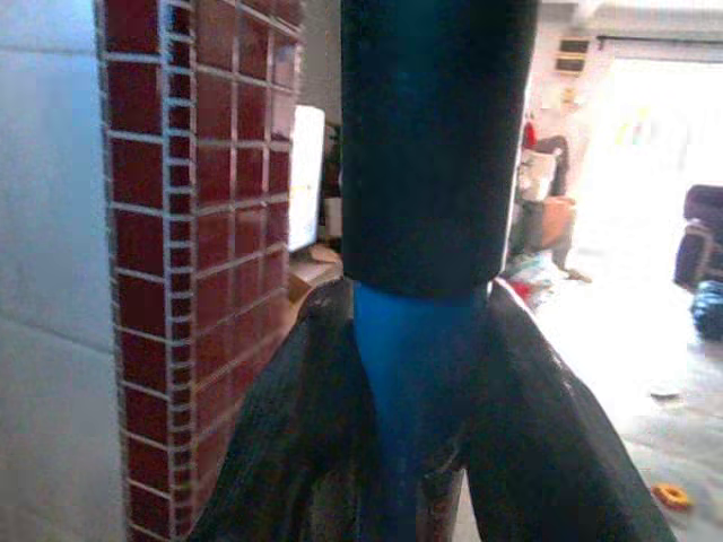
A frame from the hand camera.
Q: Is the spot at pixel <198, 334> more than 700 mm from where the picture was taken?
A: No.
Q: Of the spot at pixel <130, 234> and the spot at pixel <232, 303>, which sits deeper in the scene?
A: The spot at pixel <232, 303>.
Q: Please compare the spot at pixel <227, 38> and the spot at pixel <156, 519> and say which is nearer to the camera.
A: The spot at pixel <227, 38>.
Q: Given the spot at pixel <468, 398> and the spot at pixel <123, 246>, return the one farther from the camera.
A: The spot at pixel <123, 246>.
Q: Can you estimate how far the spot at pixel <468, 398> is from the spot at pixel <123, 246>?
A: 315 mm.
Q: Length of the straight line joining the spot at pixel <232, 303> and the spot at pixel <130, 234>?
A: 98 mm.
